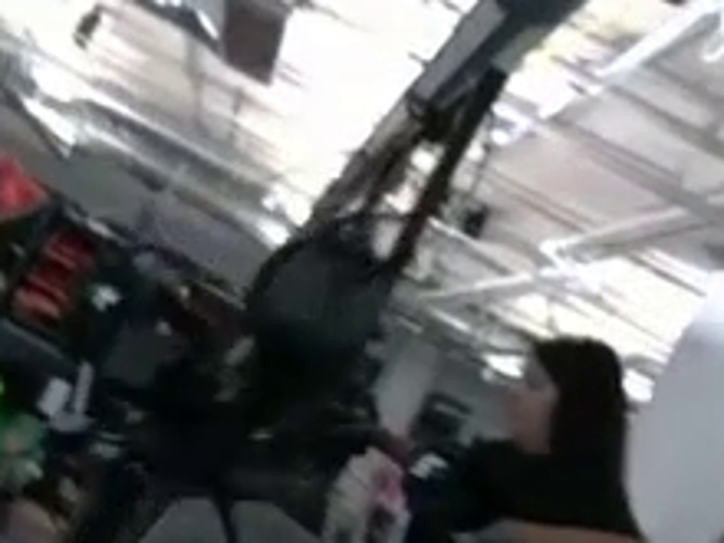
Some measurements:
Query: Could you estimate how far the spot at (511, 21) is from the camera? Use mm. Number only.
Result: 2931
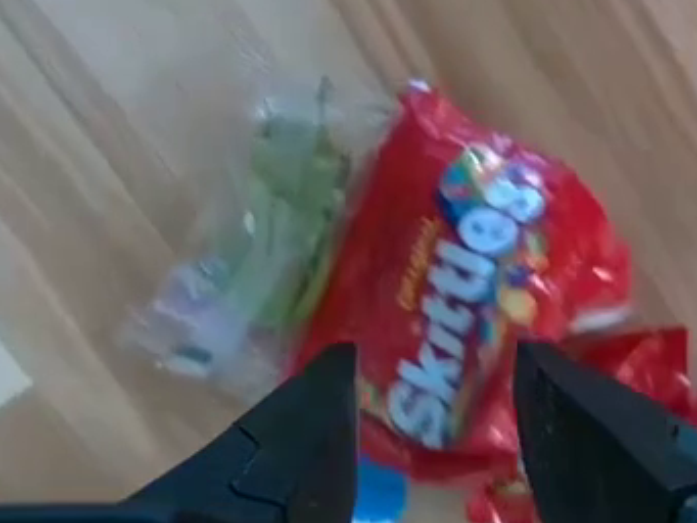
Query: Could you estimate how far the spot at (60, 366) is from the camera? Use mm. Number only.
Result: 155
